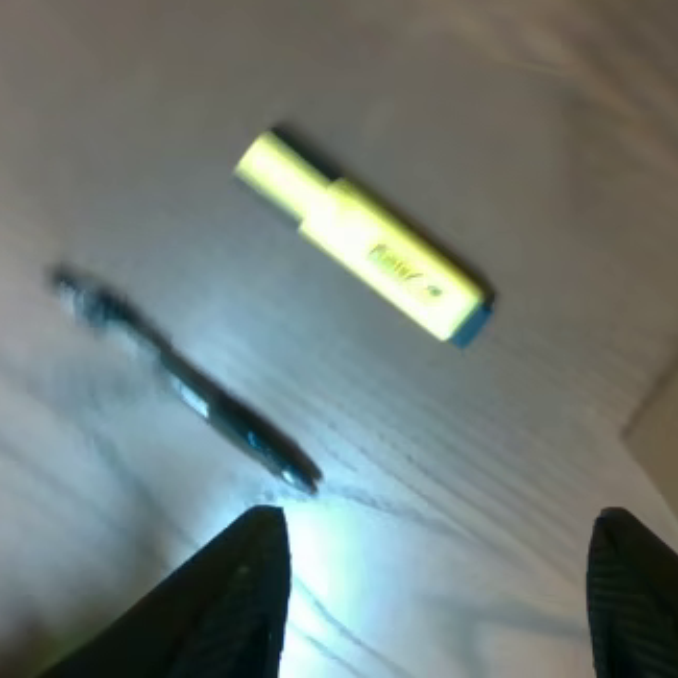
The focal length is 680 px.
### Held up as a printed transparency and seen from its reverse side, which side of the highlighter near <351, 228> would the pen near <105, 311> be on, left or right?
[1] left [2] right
[2]

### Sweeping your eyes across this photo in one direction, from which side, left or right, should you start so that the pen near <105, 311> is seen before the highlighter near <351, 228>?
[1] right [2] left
[2]

